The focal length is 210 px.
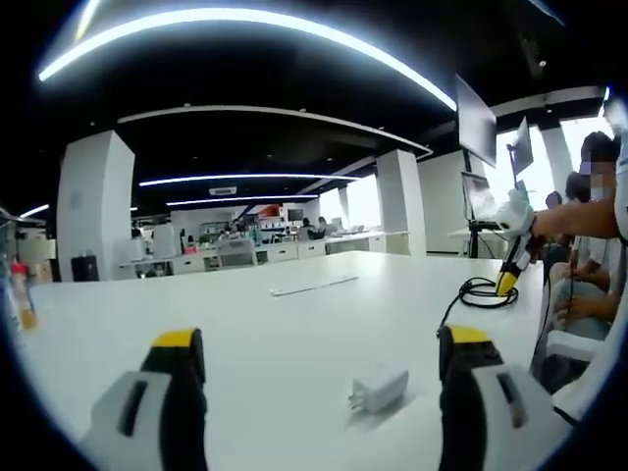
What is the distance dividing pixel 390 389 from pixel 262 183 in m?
6.179

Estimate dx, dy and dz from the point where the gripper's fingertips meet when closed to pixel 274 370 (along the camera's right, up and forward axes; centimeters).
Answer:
(-5.4, -12.5, 9.8)

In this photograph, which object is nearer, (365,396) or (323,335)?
(365,396)

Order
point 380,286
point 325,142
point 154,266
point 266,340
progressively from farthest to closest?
1. point 325,142
2. point 154,266
3. point 380,286
4. point 266,340

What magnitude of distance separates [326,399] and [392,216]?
4.866m

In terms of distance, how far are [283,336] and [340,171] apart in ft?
19.799

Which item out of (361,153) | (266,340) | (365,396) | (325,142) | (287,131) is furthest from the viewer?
(361,153)

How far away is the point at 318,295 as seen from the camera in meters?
0.529

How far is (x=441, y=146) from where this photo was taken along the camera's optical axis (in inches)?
166.17

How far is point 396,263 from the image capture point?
827mm

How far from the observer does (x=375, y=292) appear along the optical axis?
19.77 inches

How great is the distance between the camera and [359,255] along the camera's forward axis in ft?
3.859

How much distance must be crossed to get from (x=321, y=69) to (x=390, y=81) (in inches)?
39.12

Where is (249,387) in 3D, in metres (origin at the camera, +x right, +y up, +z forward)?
(-0.080, -0.178, 0.184)

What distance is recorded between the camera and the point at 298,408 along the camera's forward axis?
0.152 m

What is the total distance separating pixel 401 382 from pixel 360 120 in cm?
380.3

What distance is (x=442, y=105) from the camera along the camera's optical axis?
256.5 centimetres

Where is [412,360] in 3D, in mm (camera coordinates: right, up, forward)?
(120, -160, 208)

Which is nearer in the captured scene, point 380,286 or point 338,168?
point 380,286

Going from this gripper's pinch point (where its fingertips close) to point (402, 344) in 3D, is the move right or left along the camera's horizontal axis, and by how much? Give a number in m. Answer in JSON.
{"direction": "right", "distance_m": 0.124}

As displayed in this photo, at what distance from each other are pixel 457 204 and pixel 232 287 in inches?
211.09

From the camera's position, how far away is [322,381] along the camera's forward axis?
0.198 meters

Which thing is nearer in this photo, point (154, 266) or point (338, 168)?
point (154, 266)

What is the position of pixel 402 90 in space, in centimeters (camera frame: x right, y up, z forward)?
(125.3, 213.8, 233.1)

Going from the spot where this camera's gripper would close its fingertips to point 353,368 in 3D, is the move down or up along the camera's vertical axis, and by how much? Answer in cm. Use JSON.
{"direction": "down", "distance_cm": 11.6}

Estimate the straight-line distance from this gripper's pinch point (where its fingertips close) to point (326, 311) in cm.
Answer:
31.5

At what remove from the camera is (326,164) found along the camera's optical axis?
17.261ft
